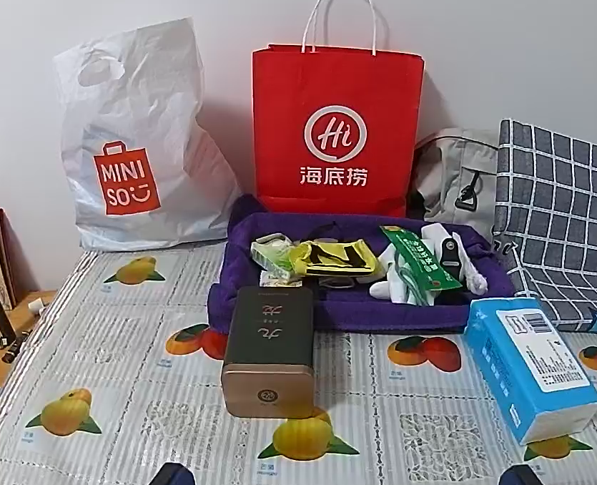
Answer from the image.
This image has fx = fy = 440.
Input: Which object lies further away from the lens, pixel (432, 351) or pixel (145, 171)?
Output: pixel (145, 171)
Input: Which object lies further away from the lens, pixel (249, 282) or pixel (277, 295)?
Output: pixel (249, 282)
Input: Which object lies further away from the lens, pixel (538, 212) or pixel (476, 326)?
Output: pixel (538, 212)
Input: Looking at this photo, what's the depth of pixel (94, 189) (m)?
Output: ~0.574 meters
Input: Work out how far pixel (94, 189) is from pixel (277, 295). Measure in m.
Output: ~0.328 meters
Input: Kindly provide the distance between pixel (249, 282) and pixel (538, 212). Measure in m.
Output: ~0.415 meters
